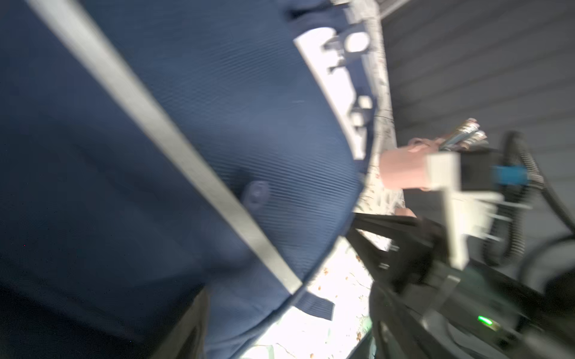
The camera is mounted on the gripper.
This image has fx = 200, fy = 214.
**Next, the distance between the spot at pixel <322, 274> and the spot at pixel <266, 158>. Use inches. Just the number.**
10.2

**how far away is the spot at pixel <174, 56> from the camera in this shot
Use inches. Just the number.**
3.2

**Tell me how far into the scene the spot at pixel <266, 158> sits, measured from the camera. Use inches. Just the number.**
4.6

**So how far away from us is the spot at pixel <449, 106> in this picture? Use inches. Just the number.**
20.1

